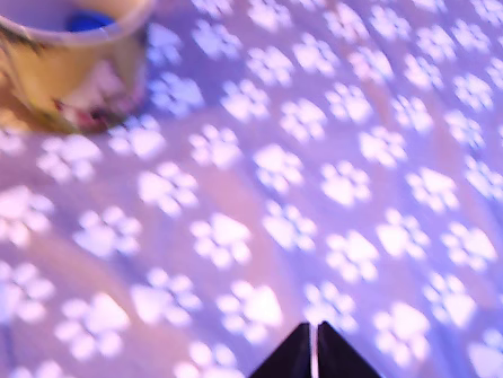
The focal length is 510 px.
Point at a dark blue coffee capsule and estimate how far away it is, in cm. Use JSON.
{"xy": [90, 22], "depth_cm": 29.6}
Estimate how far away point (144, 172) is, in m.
0.29
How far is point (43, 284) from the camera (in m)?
0.25
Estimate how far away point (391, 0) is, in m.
0.42
